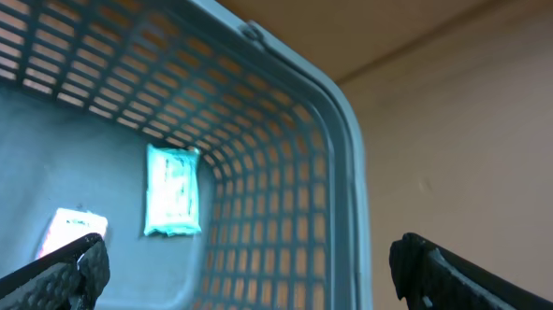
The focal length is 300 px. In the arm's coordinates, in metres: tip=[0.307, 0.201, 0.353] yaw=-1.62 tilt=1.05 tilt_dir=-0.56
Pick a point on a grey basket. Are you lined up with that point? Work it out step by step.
Grey basket: at (121, 47)
Where the gripper would land if lowered vertically: (53, 263)
Offset right in the image ≈ -0.012 m (measured in the arm's xy plane; from this camera angle, the point appears right of the landing spot)
Offset up in the image ≈ 0.193 m
Image right, in the arm's axes = (cos(yaw), sin(yaw)) = (cos(-1.62), sin(-1.62)) = (-0.049, -0.999)
Image up, in the arm's axes = (-sin(yaw), cos(yaw)) = (0.999, -0.049)
Move = offset right · image right + offset up · image up = -0.012 · (-0.049, -0.999) + 0.193 · (0.999, -0.049) = (0.193, 0.003) m
Goal = tip + move = (0.307, 0.201) + (0.193, 0.003) = (0.500, 0.204) m
Distance to move = √(0.193² + 0.003²) = 0.193 m
Lined up (within 0.02 m)? 0.193 ≥ 0.02, so no
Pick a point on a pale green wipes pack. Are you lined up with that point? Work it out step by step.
Pale green wipes pack: at (173, 197)
Where the gripper would land if lowered vertically: (53, 263)
Offset right in the image ≈ 0.118 m
Offset up in the image ≈ 0.088 m
Image right, in the arm's axes = (cos(yaw), sin(yaw)) = (cos(-1.62), sin(-1.62)) = (-0.049, -0.999)
Image up, in the arm's axes = (-sin(yaw), cos(yaw)) = (0.999, -0.049)
Move = offset right · image right + offset up · image up = 0.118 · (-0.049, -0.999) + 0.088 · (0.999, -0.049) = (0.082, -0.122) m
Goal = tip + move = (0.307, 0.201) + (0.082, -0.122) = (0.389, 0.079) m
Distance to move = √(0.082² + (-0.122)²) = 0.147 m
Lined up (within 0.02 m)? 0.147 ≥ 0.02, so no
